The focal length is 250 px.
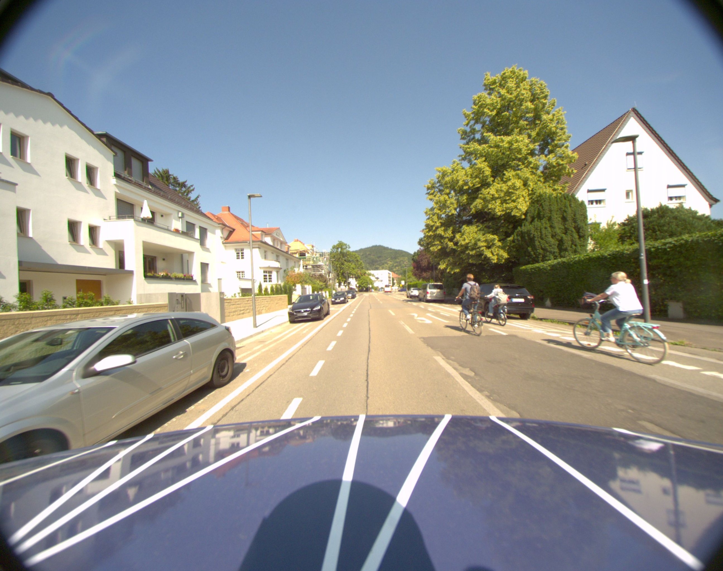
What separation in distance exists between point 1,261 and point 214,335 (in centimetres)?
999

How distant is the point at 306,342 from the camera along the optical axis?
8545 millimetres

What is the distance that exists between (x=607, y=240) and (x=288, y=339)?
18800 mm

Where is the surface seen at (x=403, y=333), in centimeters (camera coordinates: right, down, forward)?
(139, 156, 871)

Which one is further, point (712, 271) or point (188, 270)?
point (188, 270)

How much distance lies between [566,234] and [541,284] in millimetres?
3356

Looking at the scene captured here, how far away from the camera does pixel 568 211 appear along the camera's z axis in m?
15.0

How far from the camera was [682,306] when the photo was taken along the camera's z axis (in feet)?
28.3

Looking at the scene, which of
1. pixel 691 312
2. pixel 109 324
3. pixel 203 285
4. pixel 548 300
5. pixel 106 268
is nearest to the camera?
pixel 109 324

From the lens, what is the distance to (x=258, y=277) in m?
33.6

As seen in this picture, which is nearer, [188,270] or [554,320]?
[554,320]

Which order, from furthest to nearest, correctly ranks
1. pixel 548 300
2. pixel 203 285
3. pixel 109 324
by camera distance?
pixel 203 285 > pixel 548 300 > pixel 109 324

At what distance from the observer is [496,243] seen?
1753 centimetres

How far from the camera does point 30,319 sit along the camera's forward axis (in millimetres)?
5747

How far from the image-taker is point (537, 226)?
1573 cm

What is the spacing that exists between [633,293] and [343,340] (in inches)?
270

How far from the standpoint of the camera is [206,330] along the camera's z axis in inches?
172

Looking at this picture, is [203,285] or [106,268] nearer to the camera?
[106,268]

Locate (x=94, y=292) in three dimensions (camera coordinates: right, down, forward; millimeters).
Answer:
(-13242, 226, 12503)

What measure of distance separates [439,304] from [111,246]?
72.9ft

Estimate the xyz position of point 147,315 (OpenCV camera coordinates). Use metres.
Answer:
(-7.29, 0.92, 8.59)

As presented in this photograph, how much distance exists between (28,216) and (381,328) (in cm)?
1483

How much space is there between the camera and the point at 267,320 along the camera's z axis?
14973 millimetres
